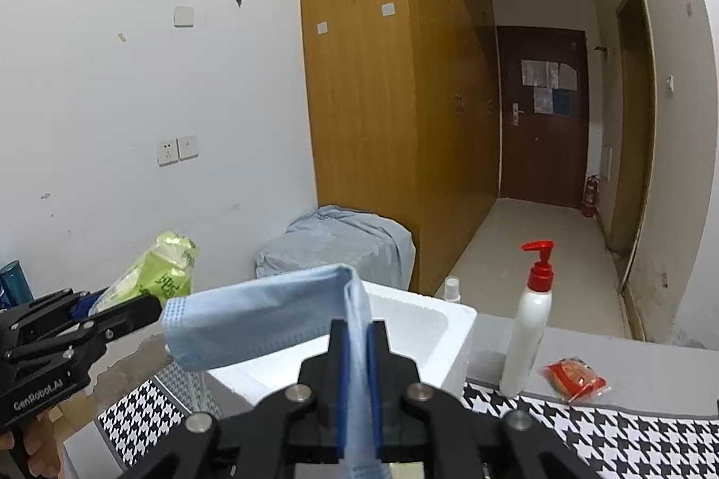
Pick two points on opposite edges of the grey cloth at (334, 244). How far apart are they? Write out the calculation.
True size ≈ 64.9 cm
Edge pixels: (274, 239), (415, 251)
Apparent size = √((415 - 274)² + (251 - 239)²) = 142 px
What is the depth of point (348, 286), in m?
0.119
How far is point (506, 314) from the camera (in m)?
1.619
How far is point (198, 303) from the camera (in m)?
0.120
